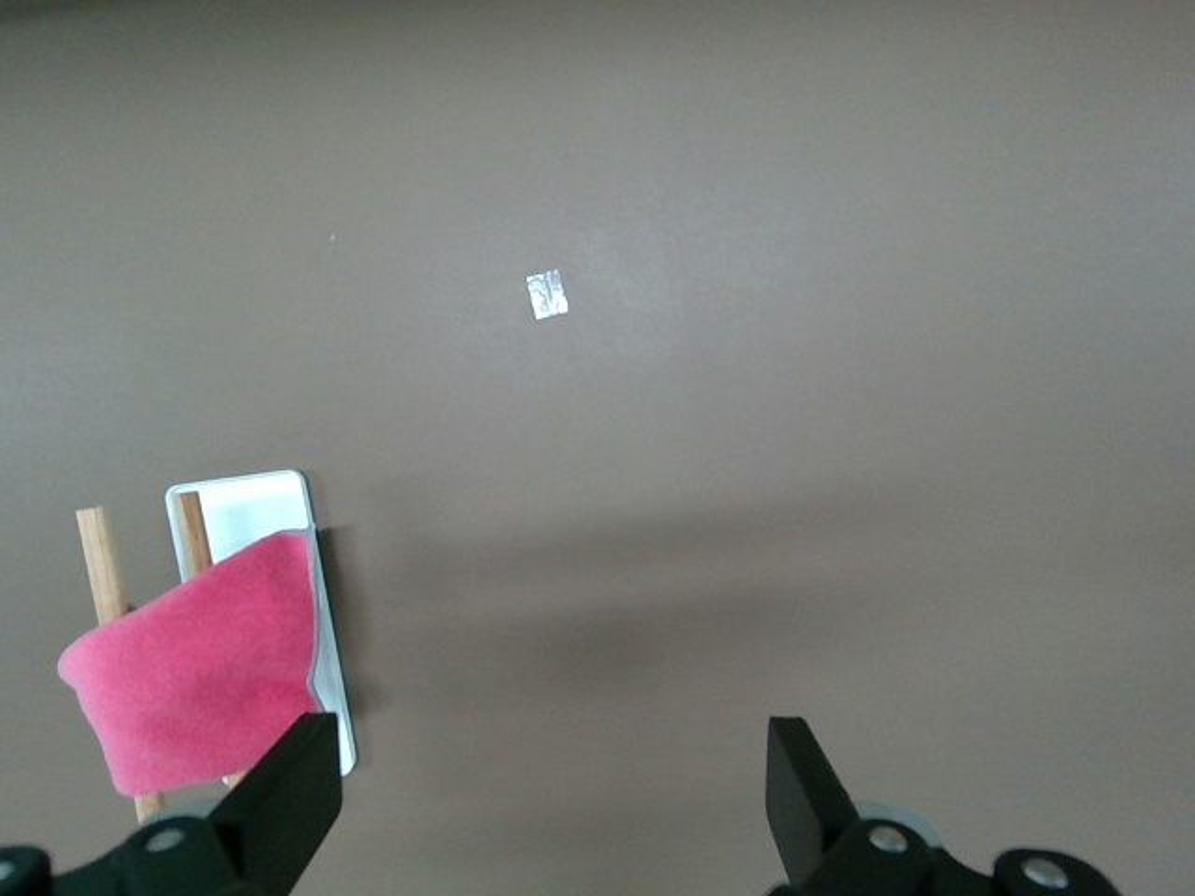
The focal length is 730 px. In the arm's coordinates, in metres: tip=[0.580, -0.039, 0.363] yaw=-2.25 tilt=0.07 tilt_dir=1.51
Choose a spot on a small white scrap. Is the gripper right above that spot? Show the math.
Small white scrap: pixel (549, 295)
Spot straight below the gripper: (617, 475)
Offset right in the picture ≈ -0.046 m
Offset up in the picture ≈ 0.132 m
Picture right, in the arm's axes = (cos(yaw), sin(yaw)) = (cos(-2.25), sin(-2.25)) = (-0.628, -0.778)
Picture up, in the arm's axes = (-sin(yaw), cos(yaw)) = (0.778, -0.628)
Move = offset right * picture right + offset up * picture up = -0.046 * (-0.628, -0.778) + 0.132 * (0.778, -0.628) = (0.132, -0.047) m
Goal = tip + move = (0.580, -0.039) + (0.132, -0.047) = (0.712, -0.086) m
Length of the move = sqrt(0.132^2 + (-0.047)^2) = 0.140 m
Lined up (within 0.02 m)? 0.140 >= 0.02, so no
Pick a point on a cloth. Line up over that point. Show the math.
Cloth: pixel (196, 663)
Spot straight below the gripper: (617, 475)
Offset right in the picture ≈ -0.253 m
Offset up in the picture ≈ -0.092 m
Picture right, in the arm's axes = (cos(yaw), sin(yaw)) = (cos(-2.25), sin(-2.25)) = (-0.628, -0.778)
Picture up, in the arm's axes = (-sin(yaw), cos(yaw)) = (0.778, -0.628)
Move = offset right * picture right + offset up * picture up = -0.253 * (-0.628, -0.778) + (-0.092) * (0.778, -0.628) = (0.087, 0.255) m
Goal = tip + move = (0.580, -0.039) + (0.087, 0.255) = (0.667, 0.216) m
Length of the move = sqrt(0.087^2 + 0.255^2) = 0.269 m
Lined up already (within 0.02 m)? 0.269 >= 0.02, so no
